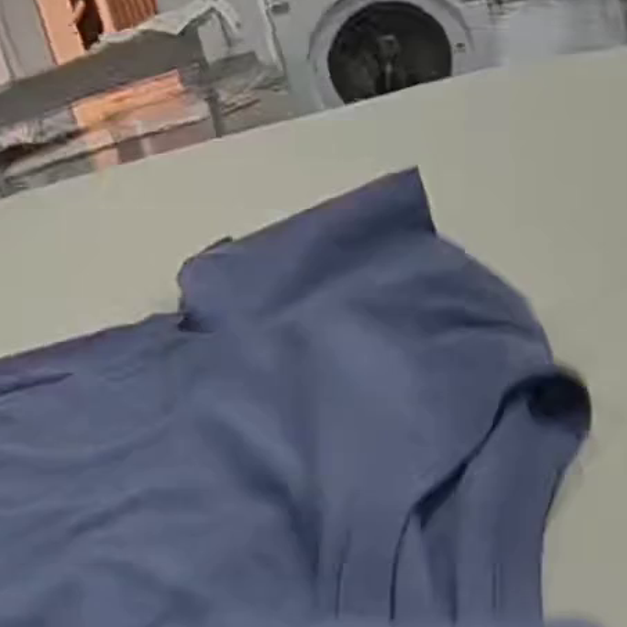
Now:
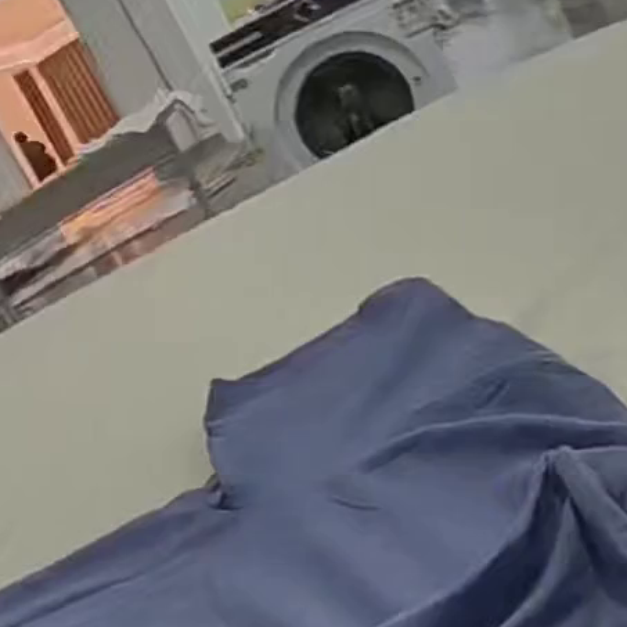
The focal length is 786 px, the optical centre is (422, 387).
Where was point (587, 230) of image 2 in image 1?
[608, 256]
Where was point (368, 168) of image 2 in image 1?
[392, 119]
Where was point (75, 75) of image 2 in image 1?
out of view
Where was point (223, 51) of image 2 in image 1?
out of view
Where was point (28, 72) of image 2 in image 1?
out of view
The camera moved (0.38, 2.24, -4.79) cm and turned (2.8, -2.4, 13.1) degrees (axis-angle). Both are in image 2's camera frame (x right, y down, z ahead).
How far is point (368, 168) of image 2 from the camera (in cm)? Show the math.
In image 1: (392, 119)
Lens distortion: too large to triangulate
Estimated depth ≈ 97.3 cm
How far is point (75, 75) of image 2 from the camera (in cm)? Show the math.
In image 1: out of view, so can't triangulate
Estimated depth ≈ 648.1 cm
